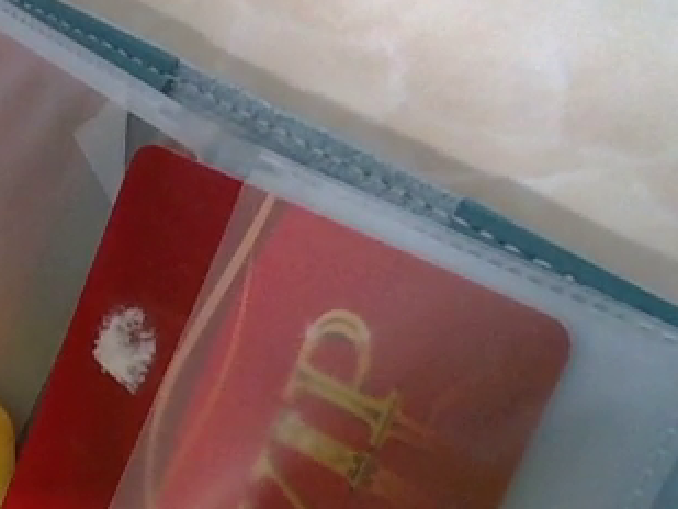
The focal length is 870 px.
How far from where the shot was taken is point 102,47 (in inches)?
4.79

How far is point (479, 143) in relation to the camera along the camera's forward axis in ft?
0.33

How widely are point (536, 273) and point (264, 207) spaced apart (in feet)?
0.10

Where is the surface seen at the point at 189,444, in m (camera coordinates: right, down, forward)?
(-0.017, 0.022, 0.099)

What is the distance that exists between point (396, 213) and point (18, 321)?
2.24 inches

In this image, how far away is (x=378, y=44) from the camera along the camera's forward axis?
0.11 meters

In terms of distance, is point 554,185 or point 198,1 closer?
point 554,185

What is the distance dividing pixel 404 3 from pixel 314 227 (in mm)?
31

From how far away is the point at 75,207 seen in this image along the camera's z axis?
0.378 feet

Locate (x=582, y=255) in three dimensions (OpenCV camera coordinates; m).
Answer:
(0.025, 0.000, 0.094)

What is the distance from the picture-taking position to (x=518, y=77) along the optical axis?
0.10 metres

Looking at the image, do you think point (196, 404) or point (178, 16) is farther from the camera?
point (178, 16)

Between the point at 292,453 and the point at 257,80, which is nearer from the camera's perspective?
the point at 292,453

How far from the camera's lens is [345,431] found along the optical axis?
92mm

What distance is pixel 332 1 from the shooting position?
111 millimetres

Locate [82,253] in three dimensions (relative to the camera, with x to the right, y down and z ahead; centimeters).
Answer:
(-3.5, 0.0, 11.3)

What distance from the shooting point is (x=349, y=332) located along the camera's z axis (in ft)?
0.31

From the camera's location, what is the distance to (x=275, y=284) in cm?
9.7

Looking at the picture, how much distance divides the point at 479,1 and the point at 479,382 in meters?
0.04

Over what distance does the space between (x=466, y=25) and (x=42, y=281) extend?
6.5 centimetres
